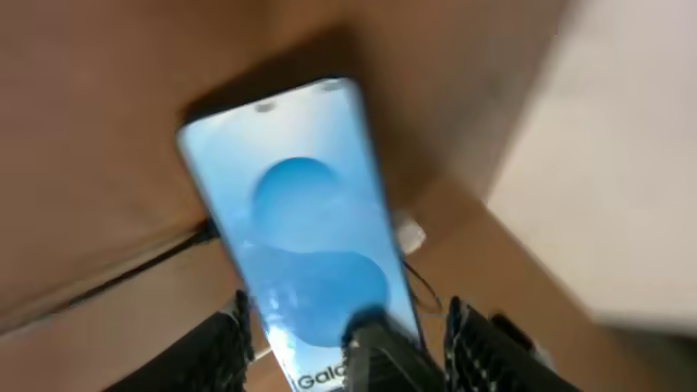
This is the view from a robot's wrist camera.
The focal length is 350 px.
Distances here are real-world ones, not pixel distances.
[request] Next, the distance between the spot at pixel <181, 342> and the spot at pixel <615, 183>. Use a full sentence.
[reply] As the crow flies, the spot at pixel <181, 342> to the spot at pixel <615, 183> is 522 mm.
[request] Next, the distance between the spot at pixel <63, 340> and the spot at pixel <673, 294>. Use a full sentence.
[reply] As the crow flies, the spot at pixel <63, 340> to the spot at pixel <673, 294> is 700 mm.
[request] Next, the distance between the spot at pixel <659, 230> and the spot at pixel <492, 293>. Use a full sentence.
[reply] As the crow flies, the spot at pixel <659, 230> to the spot at pixel <492, 293> is 471 mm.
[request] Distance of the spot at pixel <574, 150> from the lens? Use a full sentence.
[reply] The estimated depth of the spot at pixel <574, 150> from the camera is 468 mm.
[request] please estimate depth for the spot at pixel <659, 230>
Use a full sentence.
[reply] The spot at pixel <659, 230> lies at roughly 433 mm from the camera.
